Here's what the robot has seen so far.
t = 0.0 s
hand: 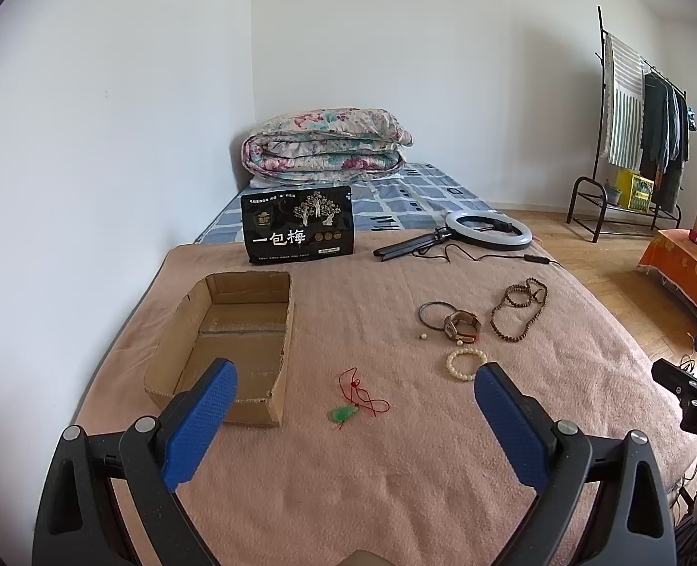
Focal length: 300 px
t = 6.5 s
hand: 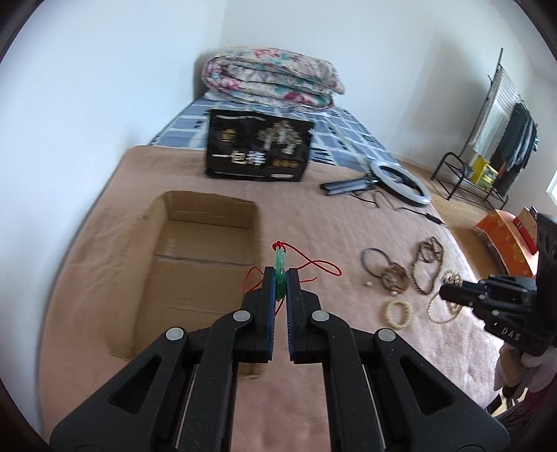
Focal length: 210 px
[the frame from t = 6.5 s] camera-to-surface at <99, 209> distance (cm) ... 31.9
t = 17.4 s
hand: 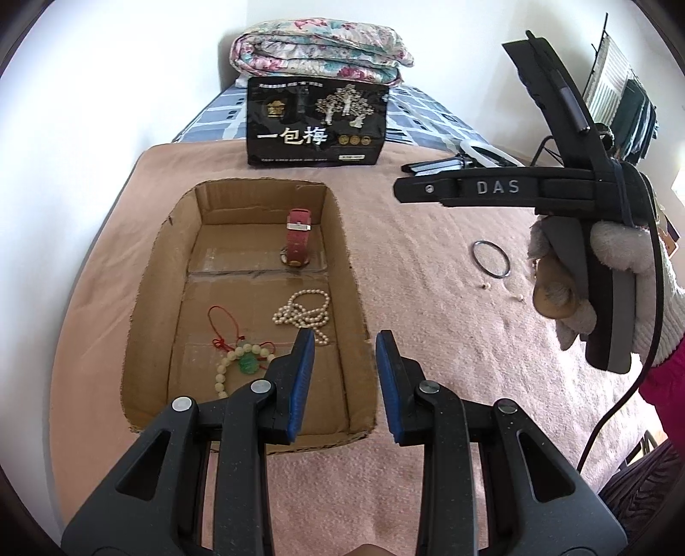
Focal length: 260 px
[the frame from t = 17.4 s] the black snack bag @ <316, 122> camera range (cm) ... 37.7
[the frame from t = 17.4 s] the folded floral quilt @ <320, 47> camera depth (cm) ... 75.7
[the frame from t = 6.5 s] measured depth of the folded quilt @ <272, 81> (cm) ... 93.1
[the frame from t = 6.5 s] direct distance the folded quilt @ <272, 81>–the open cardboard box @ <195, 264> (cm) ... 99.8
